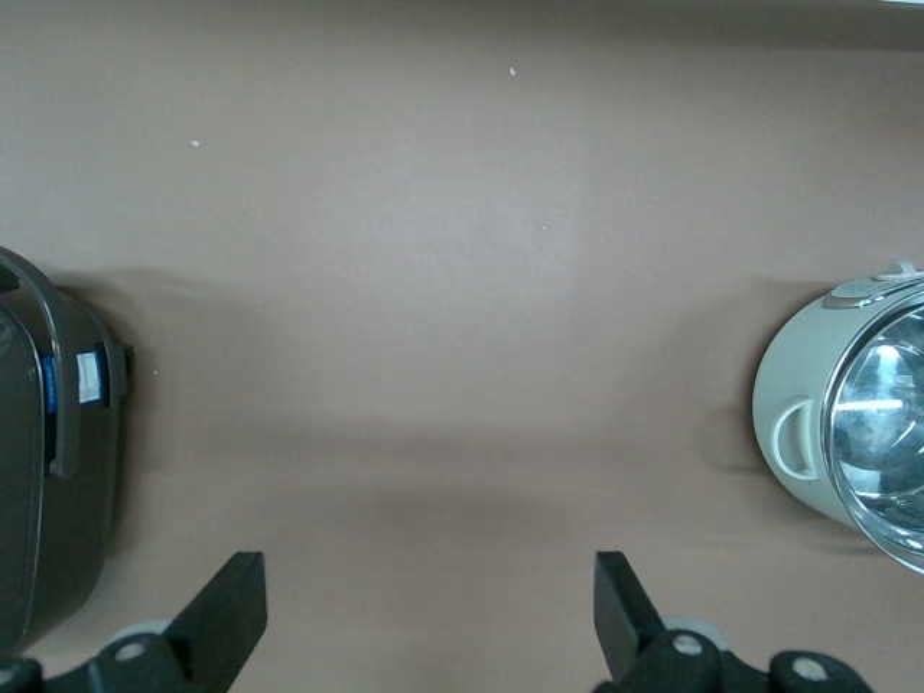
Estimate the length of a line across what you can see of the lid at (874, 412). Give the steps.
Real size ≈ 18.2 cm
Endpoints: (874, 328), (874, 542)
Size in pixels = 542 - 328 = 214 px
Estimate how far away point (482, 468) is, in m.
0.60
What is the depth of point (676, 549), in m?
0.61
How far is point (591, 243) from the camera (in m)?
0.59
